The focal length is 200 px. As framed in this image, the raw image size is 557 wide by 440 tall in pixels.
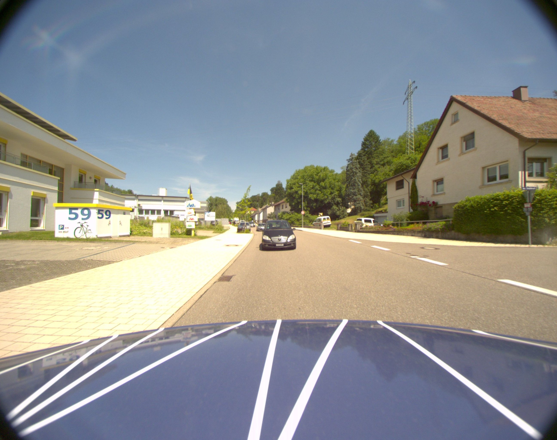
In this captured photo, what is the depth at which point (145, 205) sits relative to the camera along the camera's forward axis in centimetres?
4382

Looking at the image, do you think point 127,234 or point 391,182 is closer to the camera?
point 127,234

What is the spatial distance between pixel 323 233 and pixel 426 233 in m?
10.2

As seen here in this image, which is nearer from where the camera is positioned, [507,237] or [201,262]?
[201,262]

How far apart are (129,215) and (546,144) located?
1065 inches

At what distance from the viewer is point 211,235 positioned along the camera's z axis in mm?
20552

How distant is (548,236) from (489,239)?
78.9 inches

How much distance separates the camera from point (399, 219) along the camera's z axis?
17191 millimetres

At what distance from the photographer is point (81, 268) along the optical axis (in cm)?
604

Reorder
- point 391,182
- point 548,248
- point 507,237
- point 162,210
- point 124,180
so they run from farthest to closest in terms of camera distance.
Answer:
point 162,210
point 391,182
point 124,180
point 507,237
point 548,248

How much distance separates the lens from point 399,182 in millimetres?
26737

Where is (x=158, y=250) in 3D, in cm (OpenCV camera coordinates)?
(-624, 147, 1006)

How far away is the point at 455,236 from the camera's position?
40.4ft

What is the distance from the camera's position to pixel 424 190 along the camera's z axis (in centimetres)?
1886

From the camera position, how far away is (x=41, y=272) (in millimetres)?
5526

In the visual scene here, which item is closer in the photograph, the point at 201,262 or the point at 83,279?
the point at 83,279

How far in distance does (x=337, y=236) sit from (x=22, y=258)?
18.2 meters

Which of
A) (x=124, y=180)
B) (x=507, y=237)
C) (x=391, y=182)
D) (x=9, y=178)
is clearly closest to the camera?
(x=507, y=237)

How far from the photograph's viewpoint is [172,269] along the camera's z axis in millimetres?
6484

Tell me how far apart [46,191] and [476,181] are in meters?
30.8

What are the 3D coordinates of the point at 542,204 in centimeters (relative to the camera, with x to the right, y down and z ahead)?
(1263, -84, 941)

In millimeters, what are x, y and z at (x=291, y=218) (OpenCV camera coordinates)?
(2615, -702, 41713)

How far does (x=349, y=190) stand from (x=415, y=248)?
30494 millimetres
